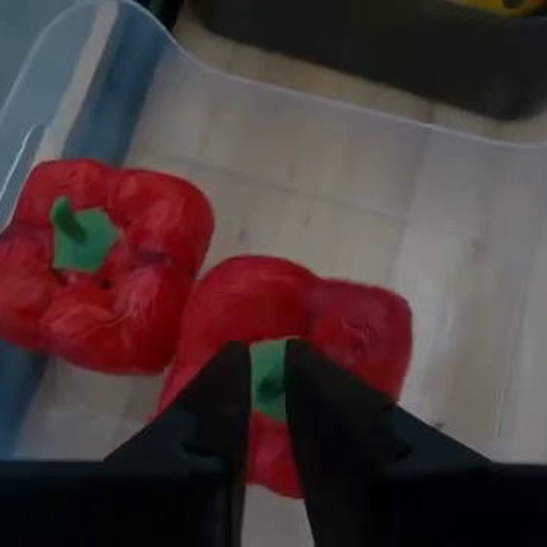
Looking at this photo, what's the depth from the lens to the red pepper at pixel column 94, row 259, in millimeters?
123 millimeters
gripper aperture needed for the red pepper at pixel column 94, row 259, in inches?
2.0 inches
